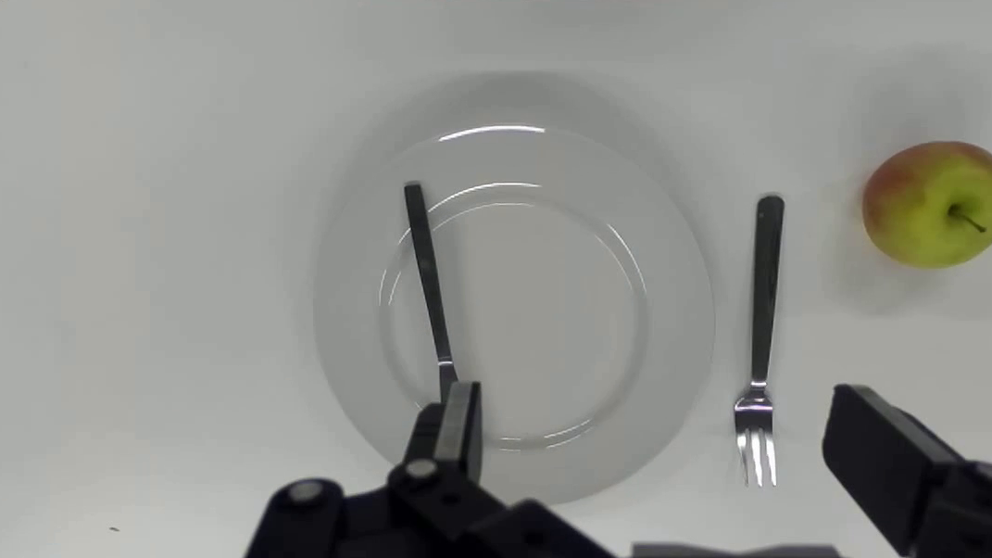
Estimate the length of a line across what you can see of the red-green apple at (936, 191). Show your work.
Actual size ≈ 6.5 cm
Opposite edges: (936, 142), (936, 268)
Size in the image = 268 − 142 = 126 px
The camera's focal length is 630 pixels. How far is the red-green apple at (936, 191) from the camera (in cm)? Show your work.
Depth = focal length × actual size ÷ size in the image = 630 × 6.5 ÷ 126 = 32.5 cm
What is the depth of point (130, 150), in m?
0.414
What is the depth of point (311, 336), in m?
0.441
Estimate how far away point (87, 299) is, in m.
0.448
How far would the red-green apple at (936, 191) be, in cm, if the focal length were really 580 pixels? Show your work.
Depth = focal length × actual size ÷ size in the image = 580 × 6.5 ÷ 126 = 29.9 cm
